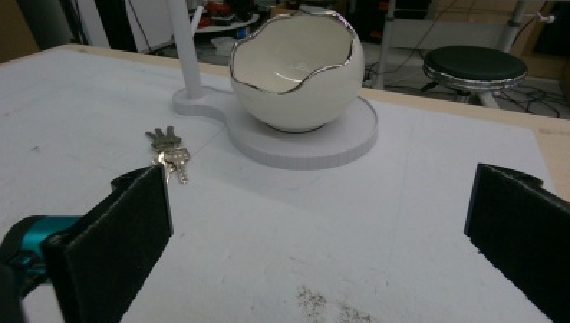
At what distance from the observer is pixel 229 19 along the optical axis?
9.717 ft

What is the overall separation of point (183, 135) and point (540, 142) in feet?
1.321

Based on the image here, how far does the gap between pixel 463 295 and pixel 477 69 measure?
1.003m

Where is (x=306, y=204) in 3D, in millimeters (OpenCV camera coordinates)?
(18, 36, 262)

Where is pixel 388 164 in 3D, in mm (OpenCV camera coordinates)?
(100, 3, 303)

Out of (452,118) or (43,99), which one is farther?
(43,99)

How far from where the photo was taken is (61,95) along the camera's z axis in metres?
0.438

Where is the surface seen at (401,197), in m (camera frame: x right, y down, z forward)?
(0.100, 0.031, 0.267)

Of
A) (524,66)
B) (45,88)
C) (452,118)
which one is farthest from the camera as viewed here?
(524,66)

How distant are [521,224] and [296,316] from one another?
5.74 inches

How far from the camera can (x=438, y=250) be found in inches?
8.80

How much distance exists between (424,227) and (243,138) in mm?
185

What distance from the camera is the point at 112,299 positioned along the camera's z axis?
6.5cm

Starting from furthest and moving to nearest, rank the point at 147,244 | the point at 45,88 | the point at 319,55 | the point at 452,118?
1. the point at 45,88
2. the point at 452,118
3. the point at 319,55
4. the point at 147,244

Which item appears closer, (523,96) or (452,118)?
(452,118)

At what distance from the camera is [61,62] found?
0.547 metres

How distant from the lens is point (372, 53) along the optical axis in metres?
2.250

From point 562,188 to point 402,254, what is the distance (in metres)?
0.192

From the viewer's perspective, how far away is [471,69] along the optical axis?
98.5cm

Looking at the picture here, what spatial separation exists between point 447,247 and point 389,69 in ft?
6.783

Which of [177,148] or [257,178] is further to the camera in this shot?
[177,148]

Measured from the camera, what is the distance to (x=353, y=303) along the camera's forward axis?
0.193 meters

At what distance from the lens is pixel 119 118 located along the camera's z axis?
1.249 ft
